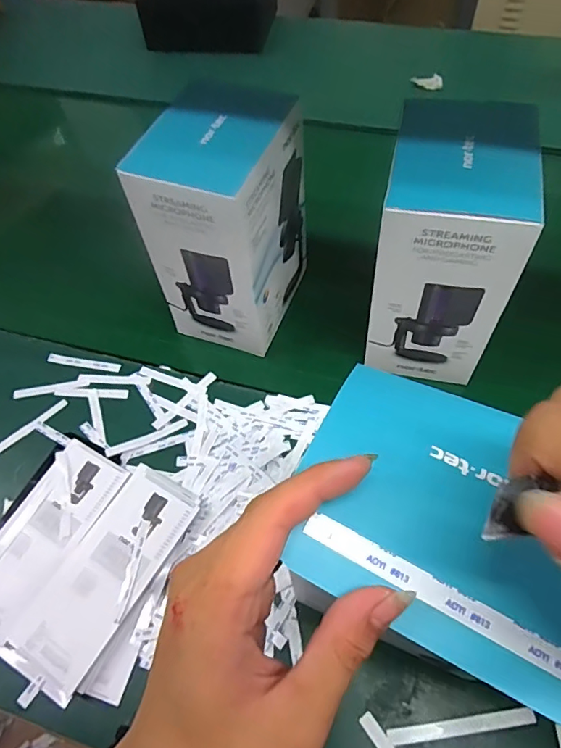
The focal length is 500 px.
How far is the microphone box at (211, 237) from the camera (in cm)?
53.4
